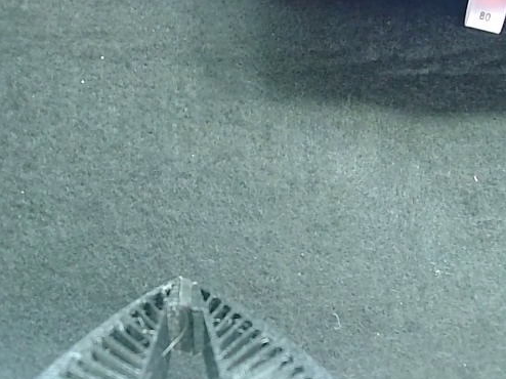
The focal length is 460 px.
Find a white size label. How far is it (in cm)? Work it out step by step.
Pixel: (480, 14)
Edges: (466, 8), (505, 17)
Apparent span = √((505 − 466)² + (17 − 8)²) = 40 px
Actual span ≈ 1.5 cm
Distance from the camera = focal length × actual span / apparent span = 460 × 1.5 / 40 = 17.2 cm
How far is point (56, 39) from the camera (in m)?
0.173
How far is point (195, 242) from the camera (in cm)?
15.5
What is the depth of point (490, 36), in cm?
17.8
